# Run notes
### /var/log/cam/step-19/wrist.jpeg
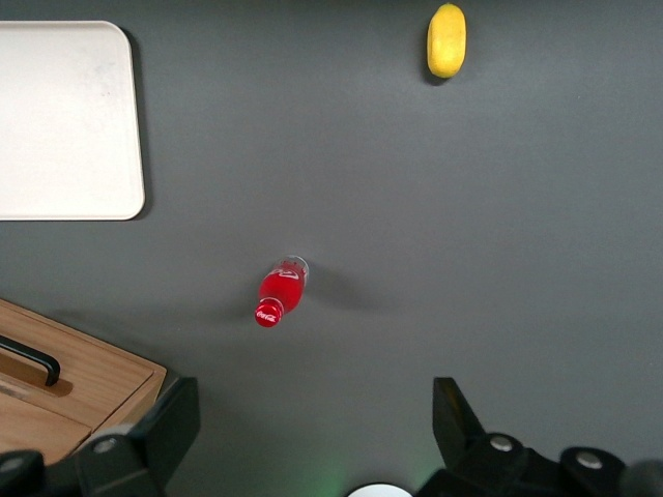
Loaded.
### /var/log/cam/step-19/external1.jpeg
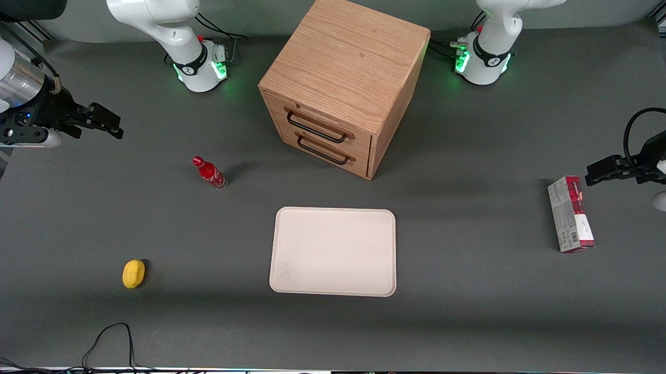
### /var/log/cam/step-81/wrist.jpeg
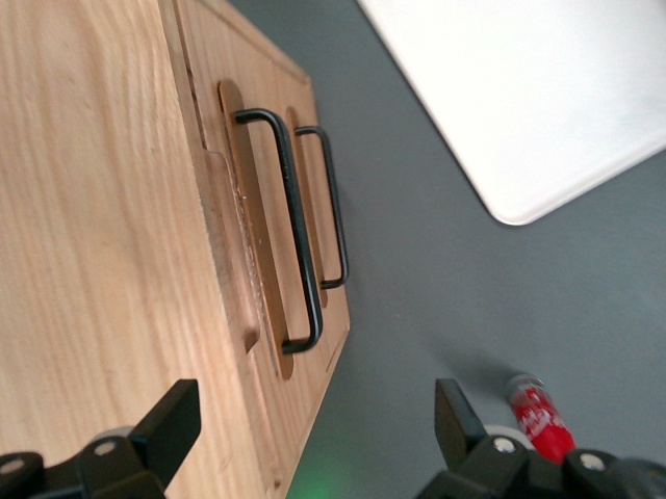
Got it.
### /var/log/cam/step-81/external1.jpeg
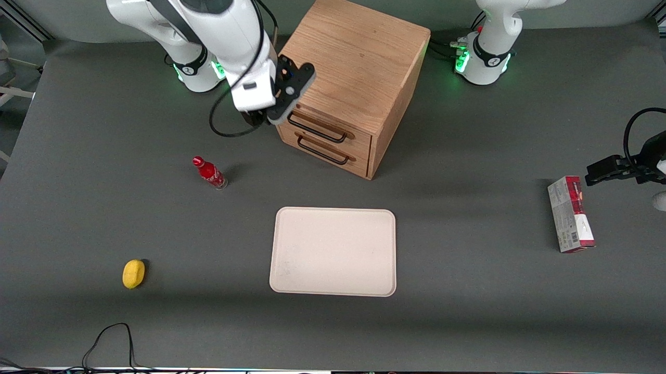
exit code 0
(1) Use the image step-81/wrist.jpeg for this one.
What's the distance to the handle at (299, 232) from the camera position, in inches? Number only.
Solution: 10.6
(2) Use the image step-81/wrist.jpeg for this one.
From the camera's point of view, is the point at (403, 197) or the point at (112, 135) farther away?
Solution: point at (403, 197)
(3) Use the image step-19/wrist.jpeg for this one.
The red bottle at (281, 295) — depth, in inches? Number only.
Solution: 18.1
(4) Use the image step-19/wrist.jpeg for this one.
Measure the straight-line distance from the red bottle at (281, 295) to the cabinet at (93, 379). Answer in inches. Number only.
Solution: 12.4
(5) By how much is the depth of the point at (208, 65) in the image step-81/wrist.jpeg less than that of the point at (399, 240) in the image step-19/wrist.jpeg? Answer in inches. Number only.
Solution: 14.3
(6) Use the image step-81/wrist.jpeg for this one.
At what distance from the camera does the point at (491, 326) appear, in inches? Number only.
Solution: 21.4
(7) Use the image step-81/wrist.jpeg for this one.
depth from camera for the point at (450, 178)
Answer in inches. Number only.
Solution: 20.2
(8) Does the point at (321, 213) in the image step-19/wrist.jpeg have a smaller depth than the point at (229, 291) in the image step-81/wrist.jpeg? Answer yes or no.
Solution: No.
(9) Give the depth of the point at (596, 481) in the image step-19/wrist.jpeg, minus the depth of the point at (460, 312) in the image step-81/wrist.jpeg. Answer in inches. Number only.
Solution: -18.3
